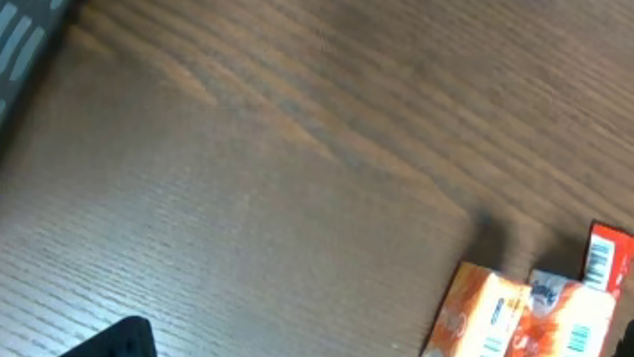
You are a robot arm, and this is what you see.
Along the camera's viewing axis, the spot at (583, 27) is 35 centimetres out.
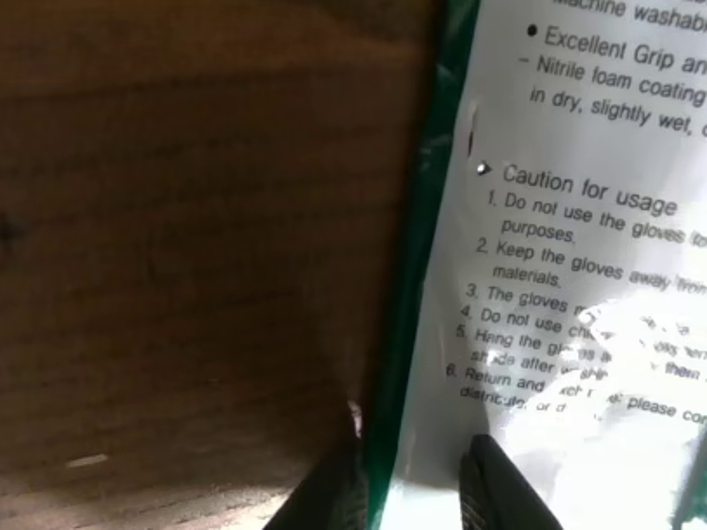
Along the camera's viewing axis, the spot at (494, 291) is 8 centimetres out.
